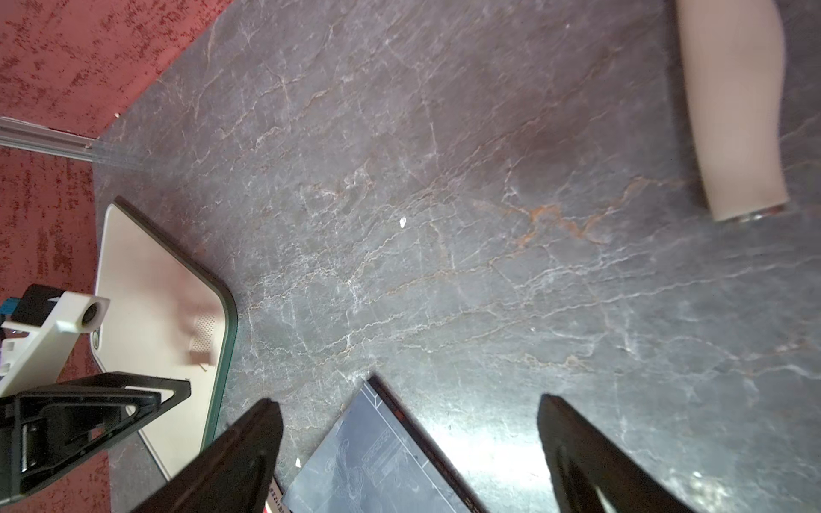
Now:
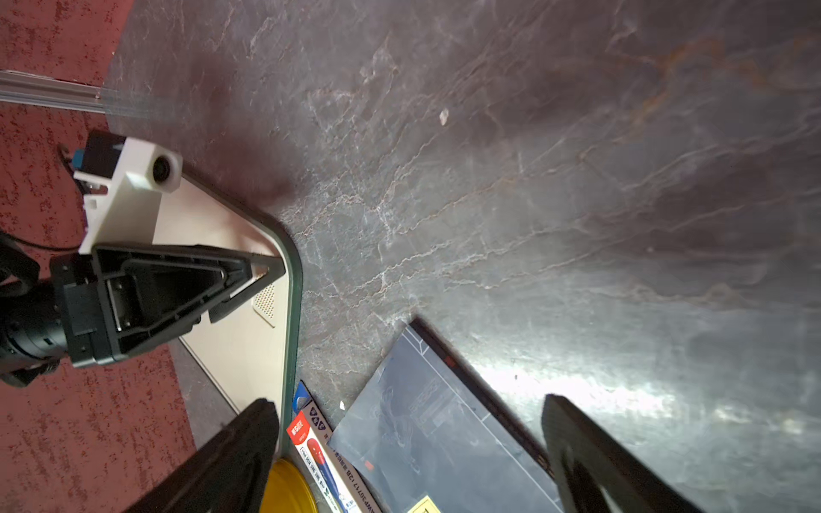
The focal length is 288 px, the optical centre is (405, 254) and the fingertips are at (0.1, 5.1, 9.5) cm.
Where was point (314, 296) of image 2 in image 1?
[283, 353]
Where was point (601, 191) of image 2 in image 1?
[502, 287]
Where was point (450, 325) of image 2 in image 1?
[401, 382]
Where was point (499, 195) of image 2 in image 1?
[438, 282]
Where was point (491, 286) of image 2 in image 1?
[432, 350]
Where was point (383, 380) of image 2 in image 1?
[341, 433]
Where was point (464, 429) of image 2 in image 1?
[407, 477]
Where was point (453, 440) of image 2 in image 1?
[398, 488]
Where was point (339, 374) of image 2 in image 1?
[299, 429]
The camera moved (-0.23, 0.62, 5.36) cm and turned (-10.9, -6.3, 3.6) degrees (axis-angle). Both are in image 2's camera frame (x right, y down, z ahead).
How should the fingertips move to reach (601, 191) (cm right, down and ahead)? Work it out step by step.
Same point in image 1: (502, 287)
Lens distortion: small
With the camera's turn undone = (502, 287) rotated by (10.9, 6.3, -3.6) degrees = (539, 225)
Shift in x = 539 - 601 = -62 px
Pixels from centre = 539 - 405 = 134 px
Depth = (focal length * move right - pixels from centre * move ahead) / shift = (288 * (-0.23) - 134 * 5.36) / (-62) = (-66.24 - 718.24) / (-62) = -784.48 / (-62) = 12.7 cm
Right of the camera: about 8.7 cm
Down from the camera: about -2.6 cm
Offset = (right, down, depth) - fingertips = (8.7, -2.6, 12.7) - (0.1, 5.1, 9.5) = (8.6, -7.7, 3.2) cm
Is that point where the fingertips would close? no
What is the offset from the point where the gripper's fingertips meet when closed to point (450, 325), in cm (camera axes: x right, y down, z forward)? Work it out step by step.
Same point in image 1: (401, 382)
Lens distortion: small, but non-square pixels can throw off triangulation
Estimated depth: about 18.4 cm
Right of the camera: about 2.9 cm
Down from the camera: about 4.3 cm
Offset = (right, down, depth) - fingertips = (2.9, 4.3, 18.4) - (0.1, 5.1, 9.5) = (2.8, -0.8, 8.9) cm
Is that point where the fingertips would close? no
